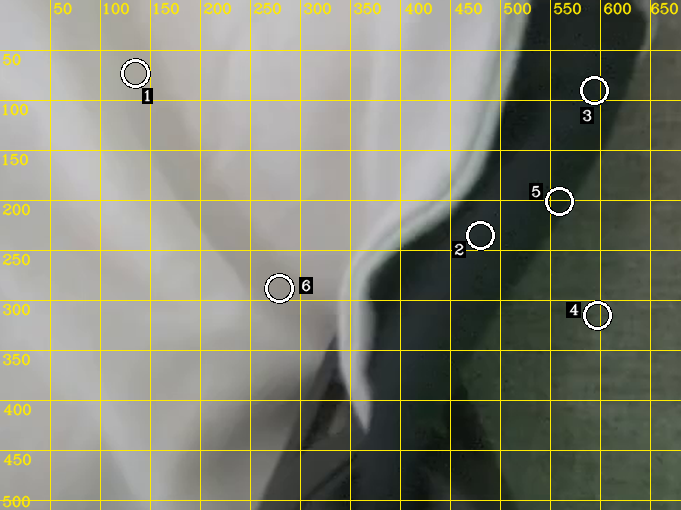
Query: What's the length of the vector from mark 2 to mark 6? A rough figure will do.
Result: 3 centimetres
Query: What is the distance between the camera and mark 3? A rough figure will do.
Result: 8 centimetres
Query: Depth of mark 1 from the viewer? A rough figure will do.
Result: 10 centimetres
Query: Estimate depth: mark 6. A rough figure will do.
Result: 9 centimetres
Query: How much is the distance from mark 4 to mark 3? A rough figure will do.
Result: 3 centimetres
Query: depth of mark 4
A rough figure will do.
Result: 9 centimetres
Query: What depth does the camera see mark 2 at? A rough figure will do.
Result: 7 centimetres
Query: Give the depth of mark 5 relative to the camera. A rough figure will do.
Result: 8 centimetres
